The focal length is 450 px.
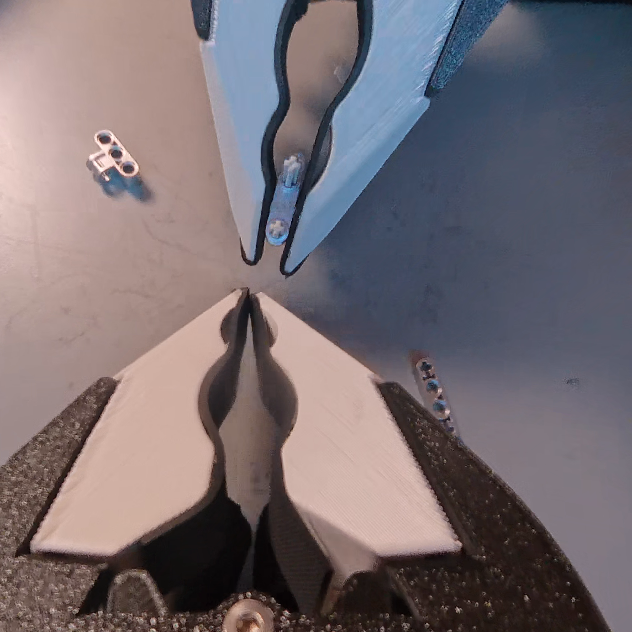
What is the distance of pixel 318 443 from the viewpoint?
8.1 cm

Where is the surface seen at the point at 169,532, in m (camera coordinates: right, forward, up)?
(-0.022, 0.062, -0.032)

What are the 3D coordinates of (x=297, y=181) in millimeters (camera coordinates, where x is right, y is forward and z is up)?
(-8, 143, 41)

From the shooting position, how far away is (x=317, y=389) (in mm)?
95

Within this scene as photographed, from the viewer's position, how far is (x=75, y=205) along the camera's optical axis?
16.3 cm

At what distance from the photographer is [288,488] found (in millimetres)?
72

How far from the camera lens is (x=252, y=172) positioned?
0.447 ft

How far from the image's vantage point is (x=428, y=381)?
0.571ft

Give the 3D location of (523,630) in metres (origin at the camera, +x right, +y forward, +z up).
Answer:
(0.025, 0.057, -0.040)

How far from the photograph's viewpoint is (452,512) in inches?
2.81

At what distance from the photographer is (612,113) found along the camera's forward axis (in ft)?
0.864

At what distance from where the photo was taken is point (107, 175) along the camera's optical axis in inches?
6.65
